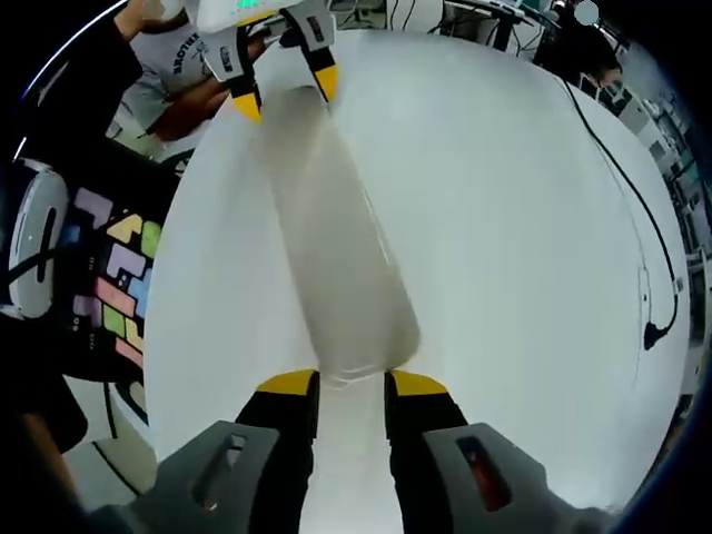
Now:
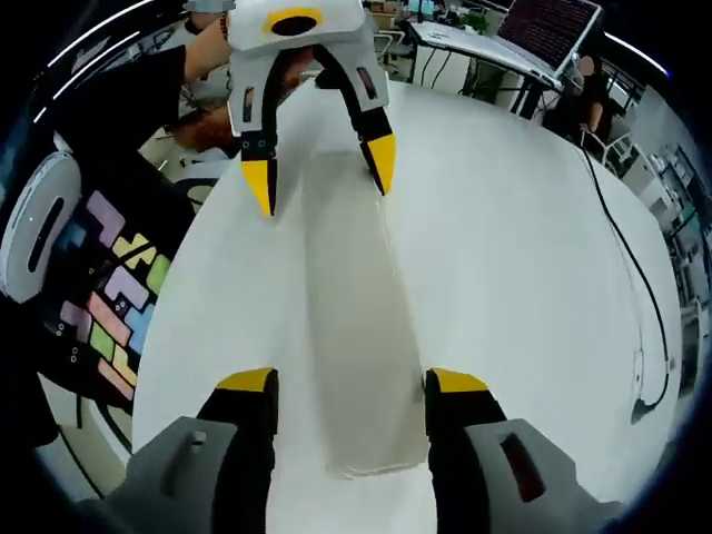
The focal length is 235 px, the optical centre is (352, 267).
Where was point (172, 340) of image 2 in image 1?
[163, 289]
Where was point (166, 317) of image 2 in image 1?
[157, 270]
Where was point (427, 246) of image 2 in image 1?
[388, 163]
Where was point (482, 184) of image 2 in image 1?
[448, 106]
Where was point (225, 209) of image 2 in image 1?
[202, 165]
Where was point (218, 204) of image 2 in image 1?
[196, 162]
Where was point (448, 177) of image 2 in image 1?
[411, 103]
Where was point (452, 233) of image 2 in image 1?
[414, 149]
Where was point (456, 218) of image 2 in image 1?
[419, 137]
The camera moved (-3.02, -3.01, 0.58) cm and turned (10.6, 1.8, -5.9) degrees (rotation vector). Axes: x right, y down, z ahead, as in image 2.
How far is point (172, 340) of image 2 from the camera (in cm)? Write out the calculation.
Same point in image 1: (163, 289)
Lens distortion: too large to triangulate
Depth ≈ 14.5 cm
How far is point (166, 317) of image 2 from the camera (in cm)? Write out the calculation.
Same point in image 1: (157, 270)
Lens distortion: too large to triangulate
Depth ≈ 15.4 cm
